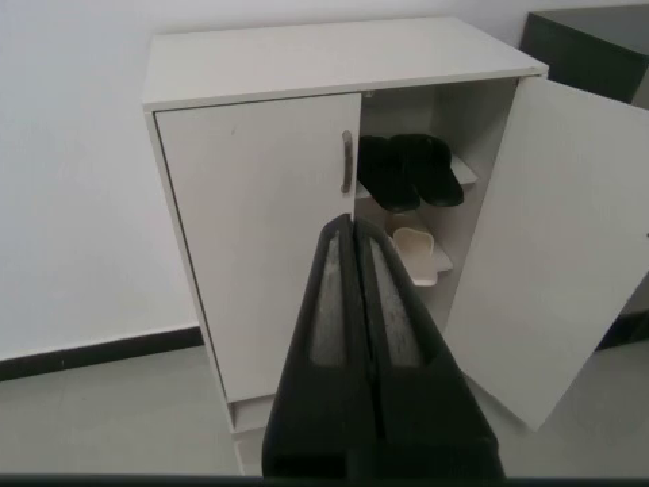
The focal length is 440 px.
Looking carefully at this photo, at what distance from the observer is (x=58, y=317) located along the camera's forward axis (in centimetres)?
94.6

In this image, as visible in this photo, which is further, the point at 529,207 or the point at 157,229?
the point at 157,229

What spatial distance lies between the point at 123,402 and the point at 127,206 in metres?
0.469

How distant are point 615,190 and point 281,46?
18.89 inches

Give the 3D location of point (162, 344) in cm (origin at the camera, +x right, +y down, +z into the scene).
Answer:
(-39.5, 24.6, 106.9)

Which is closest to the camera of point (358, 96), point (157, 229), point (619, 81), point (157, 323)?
point (358, 96)

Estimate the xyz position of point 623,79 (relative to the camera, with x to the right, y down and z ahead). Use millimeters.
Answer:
(419, -230, 629)

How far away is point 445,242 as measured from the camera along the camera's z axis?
2.854ft

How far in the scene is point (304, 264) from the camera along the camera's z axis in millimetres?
656

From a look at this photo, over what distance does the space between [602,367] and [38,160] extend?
1306 millimetres

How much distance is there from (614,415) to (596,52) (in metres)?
0.814

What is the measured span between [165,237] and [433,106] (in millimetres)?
583

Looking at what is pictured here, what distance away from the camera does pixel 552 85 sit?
22.03 inches

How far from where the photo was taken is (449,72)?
527mm

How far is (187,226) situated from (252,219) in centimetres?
8.2

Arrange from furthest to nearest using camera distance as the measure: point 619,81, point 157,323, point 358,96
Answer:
point 157,323 > point 619,81 > point 358,96

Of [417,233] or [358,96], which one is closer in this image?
[358,96]

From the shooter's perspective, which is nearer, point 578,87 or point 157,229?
point 578,87

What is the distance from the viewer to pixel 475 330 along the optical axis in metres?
0.870

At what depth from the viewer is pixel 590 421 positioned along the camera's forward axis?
1008 mm

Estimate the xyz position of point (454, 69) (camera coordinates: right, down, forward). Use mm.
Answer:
(155, -208, 536)

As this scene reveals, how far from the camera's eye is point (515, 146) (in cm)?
64.1

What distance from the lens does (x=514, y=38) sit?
815 millimetres
